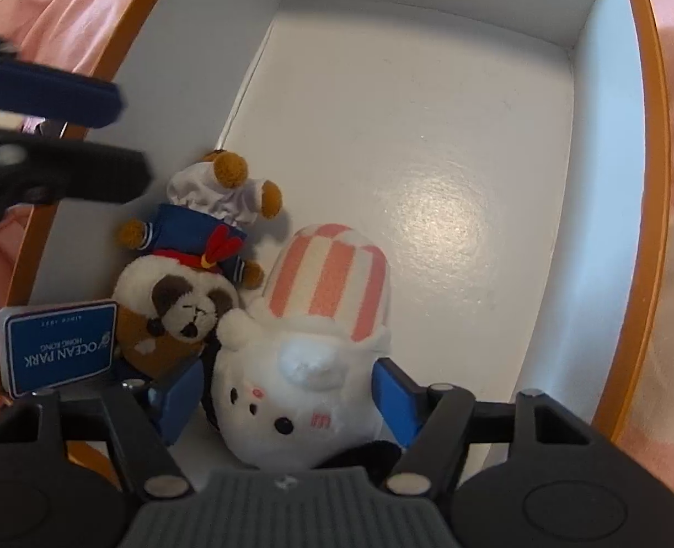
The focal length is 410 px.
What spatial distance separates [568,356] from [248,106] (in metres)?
0.228

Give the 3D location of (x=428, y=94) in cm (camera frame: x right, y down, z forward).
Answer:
(5.7, -10.7, 23.1)

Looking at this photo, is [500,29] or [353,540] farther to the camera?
[500,29]

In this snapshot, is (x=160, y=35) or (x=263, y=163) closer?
(x=160, y=35)

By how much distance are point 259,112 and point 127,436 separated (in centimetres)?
22.3

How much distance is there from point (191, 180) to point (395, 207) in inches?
4.30

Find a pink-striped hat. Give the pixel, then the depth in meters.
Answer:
(334, 278), 0.164 meters

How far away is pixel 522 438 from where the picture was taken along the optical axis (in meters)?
0.070

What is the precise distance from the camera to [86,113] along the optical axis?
11.7cm

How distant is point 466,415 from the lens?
0.084 meters

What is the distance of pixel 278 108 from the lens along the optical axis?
0.799 ft

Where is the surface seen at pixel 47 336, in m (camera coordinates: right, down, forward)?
(-0.121, 0.027, 0.143)

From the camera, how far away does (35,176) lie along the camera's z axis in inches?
3.01

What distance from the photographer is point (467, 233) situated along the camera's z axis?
0.217m

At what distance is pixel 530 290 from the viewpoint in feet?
0.680

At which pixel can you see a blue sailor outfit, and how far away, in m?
(178, 232), 0.189 m

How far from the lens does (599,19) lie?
0.154 metres

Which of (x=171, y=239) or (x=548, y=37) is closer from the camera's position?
(x=171, y=239)

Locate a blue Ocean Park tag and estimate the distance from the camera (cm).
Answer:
[62, 346], 15.1 cm

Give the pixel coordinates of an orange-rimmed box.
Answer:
(649, 128)
